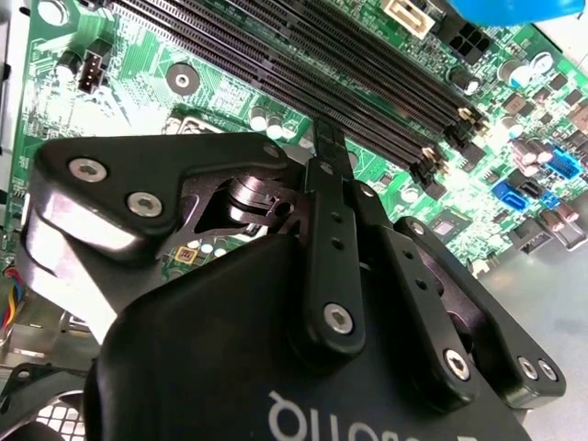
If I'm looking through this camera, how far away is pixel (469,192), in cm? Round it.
Approximately 18 cm
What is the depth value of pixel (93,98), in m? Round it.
Approximately 0.14 m
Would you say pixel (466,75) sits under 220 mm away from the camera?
Yes
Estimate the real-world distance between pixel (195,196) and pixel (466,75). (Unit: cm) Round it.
Approximately 11 cm
